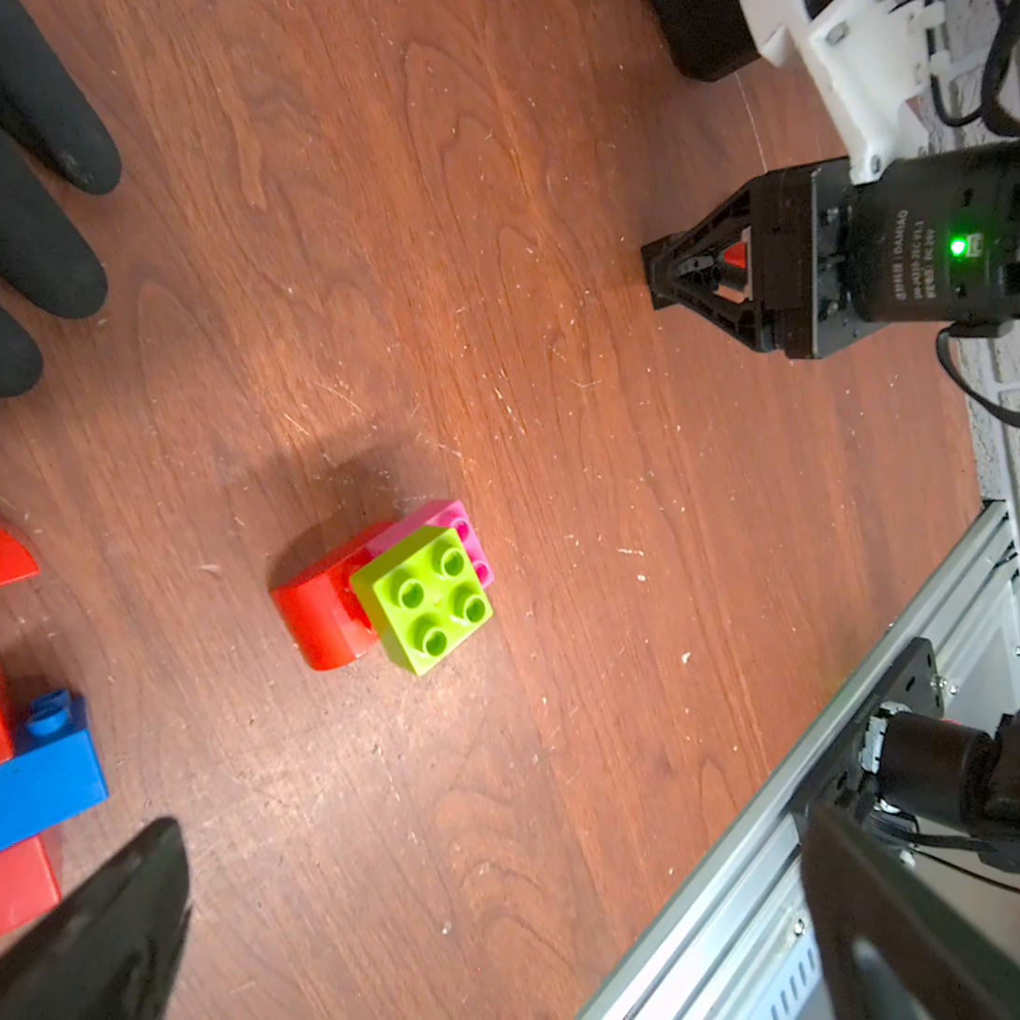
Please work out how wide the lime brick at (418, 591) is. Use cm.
3.4 cm.
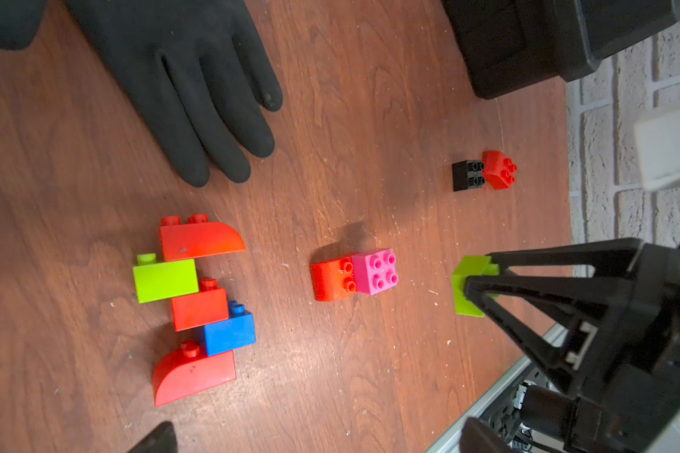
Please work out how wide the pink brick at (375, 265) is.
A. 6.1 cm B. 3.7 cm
B. 3.7 cm
